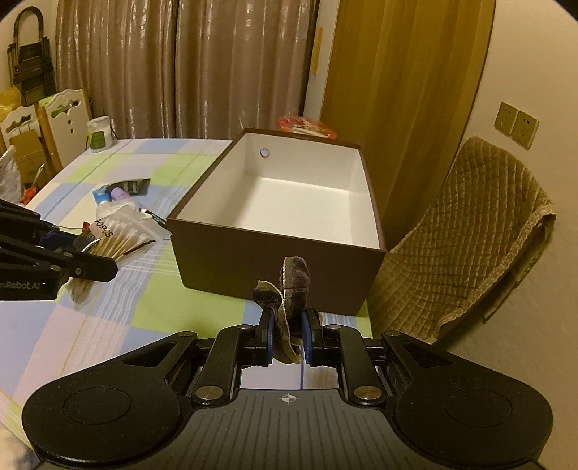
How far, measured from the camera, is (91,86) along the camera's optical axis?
123.6cm

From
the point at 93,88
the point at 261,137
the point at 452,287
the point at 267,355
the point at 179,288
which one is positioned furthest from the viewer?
the point at 93,88

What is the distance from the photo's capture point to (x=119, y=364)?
0.194ft

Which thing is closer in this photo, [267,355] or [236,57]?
[267,355]

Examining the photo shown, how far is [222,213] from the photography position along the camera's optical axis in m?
0.482

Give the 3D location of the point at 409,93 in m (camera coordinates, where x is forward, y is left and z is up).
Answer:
(0.664, -0.369, 0.480)

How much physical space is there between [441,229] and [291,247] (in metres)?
0.684

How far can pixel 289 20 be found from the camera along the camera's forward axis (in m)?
1.087

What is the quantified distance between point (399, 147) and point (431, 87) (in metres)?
0.239

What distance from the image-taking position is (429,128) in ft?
2.414

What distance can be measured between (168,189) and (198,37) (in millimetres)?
1337

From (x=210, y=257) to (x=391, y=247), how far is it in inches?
36.90

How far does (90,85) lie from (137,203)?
5.486ft

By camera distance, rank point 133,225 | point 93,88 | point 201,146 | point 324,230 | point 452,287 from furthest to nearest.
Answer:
point 93,88 > point 201,146 > point 452,287 > point 324,230 > point 133,225

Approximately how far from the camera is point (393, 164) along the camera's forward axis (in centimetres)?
83.5

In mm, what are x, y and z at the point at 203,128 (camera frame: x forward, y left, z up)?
(1564, 546, 790)

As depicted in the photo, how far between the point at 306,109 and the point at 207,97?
0.642m

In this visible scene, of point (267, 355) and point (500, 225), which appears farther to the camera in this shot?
point (500, 225)

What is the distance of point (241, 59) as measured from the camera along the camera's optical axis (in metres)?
1.272

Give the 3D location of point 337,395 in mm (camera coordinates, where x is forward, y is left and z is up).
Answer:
(55, -11, -33)

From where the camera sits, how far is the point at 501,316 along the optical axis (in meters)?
0.538

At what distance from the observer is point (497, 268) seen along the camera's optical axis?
0.488m

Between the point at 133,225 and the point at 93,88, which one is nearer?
the point at 133,225
